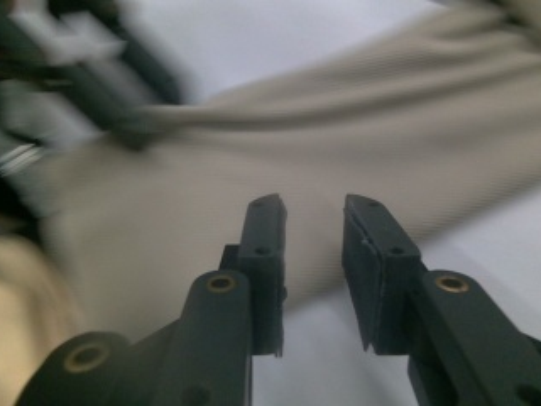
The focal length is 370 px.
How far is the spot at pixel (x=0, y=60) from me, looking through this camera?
The depth is 5.3 in.

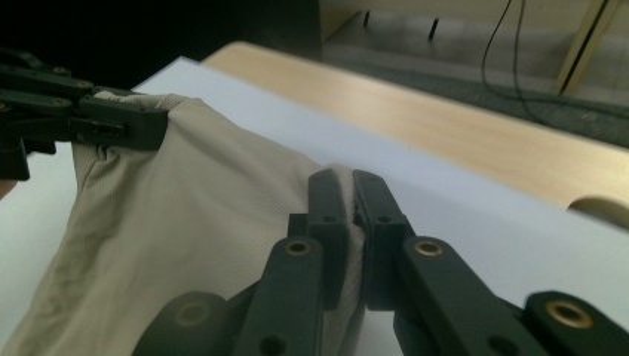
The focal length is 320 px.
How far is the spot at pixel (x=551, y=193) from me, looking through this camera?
The depth is 10.5 in.

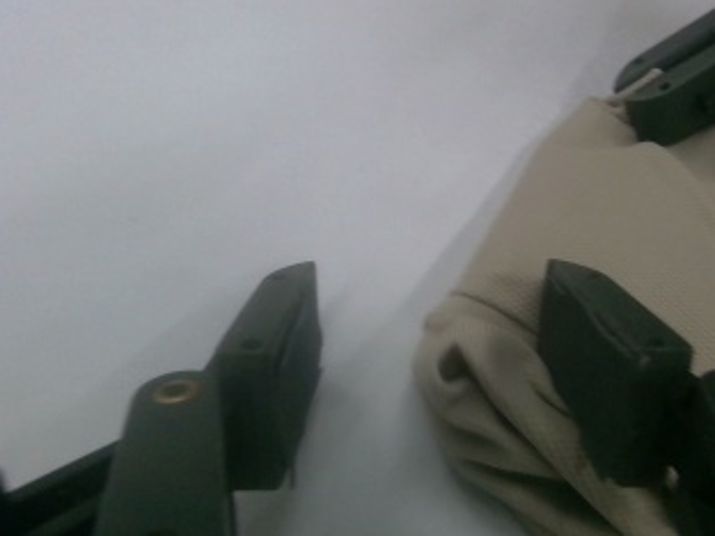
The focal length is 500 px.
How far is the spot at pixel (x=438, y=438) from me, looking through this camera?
The depth is 3.8 in.

